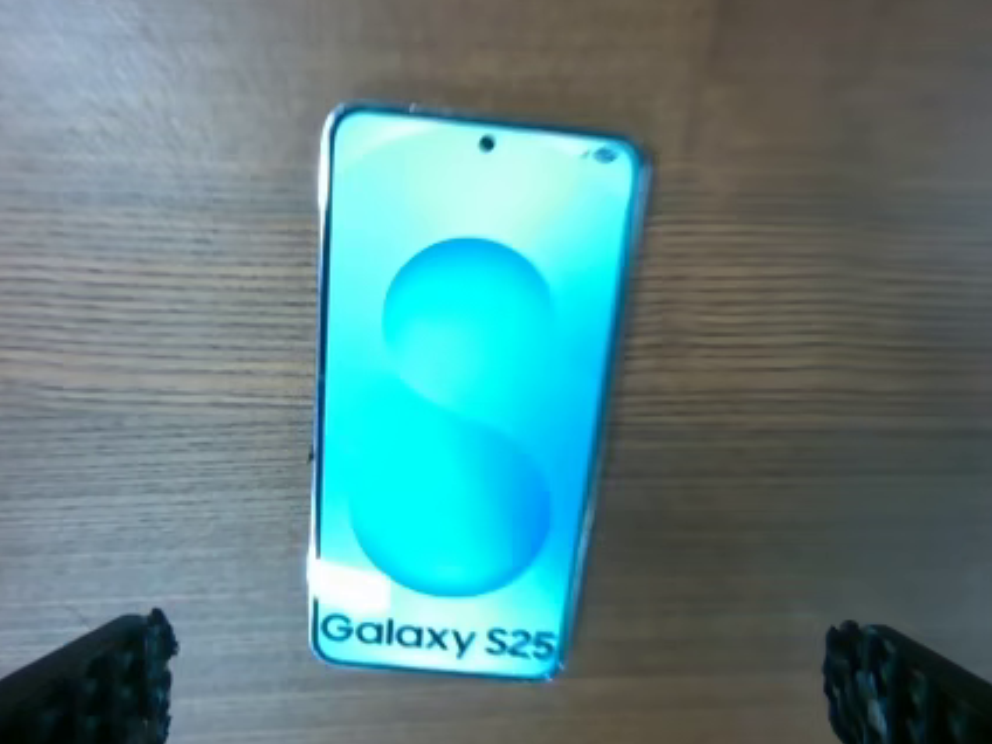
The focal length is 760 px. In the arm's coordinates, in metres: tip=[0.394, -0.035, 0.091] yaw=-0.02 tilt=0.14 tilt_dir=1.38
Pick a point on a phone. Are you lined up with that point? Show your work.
Phone: at (478, 211)
Where the gripper would land: (501, 414)
Offset right in the image ≈ -0.005 m
Offset up in the image ≈ 0.047 m
Image right, in the arm's axes = (cos(yaw), sin(yaw)) = (cos(-0.02), sin(-0.02)) = (1.000, -0.020)
Image up, in the arm's axes = (-sin(yaw), cos(yaw)) = (0.020, 1.000)
Move = offset right × image right + offset up × image up = -0.005 × (1.000, -0.020) + 0.047 × (0.020, 1.000) = (-0.004, 0.047) m
Target = tip + move = (0.394, -0.035) + (-0.004, 0.047) = (0.390, 0.012) m
Distance to move = √((-0.004)² + 0.047²) = 0.047 m
Lined up (within 0.02 m)? 0.047 ≥ 0.02, so no
